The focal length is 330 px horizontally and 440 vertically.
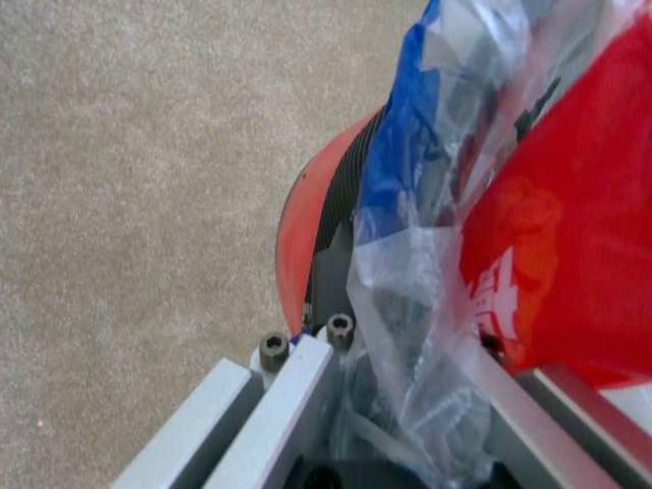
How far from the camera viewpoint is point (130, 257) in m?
0.467

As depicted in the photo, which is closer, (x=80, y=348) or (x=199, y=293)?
(x=80, y=348)

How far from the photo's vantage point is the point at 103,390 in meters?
0.414

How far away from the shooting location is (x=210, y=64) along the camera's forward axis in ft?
2.010

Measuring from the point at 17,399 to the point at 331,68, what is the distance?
0.678 m

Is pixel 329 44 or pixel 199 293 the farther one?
pixel 329 44

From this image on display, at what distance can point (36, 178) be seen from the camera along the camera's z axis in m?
0.441

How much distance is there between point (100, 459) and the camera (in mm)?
395

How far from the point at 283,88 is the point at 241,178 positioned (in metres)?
0.189

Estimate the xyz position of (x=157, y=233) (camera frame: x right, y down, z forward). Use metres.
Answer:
(-0.249, -0.012, 0.493)

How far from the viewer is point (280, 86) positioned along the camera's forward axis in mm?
671

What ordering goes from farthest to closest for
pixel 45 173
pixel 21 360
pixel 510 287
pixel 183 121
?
pixel 183 121, pixel 45 173, pixel 21 360, pixel 510 287

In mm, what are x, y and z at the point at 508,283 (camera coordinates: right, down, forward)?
(50, 8, 90)

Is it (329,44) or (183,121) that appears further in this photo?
(329,44)

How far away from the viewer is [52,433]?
0.382 m

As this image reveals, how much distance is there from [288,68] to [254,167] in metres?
0.207

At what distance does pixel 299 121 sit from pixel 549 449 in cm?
65.1

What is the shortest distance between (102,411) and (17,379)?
93 mm

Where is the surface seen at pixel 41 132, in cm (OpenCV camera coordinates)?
(-39.6, -11.7, 45.8)

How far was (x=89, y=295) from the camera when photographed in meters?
0.433

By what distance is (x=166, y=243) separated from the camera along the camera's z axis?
49.5 centimetres

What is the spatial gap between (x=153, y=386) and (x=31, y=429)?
0.125 m

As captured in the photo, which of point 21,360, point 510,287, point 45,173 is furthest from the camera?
point 45,173
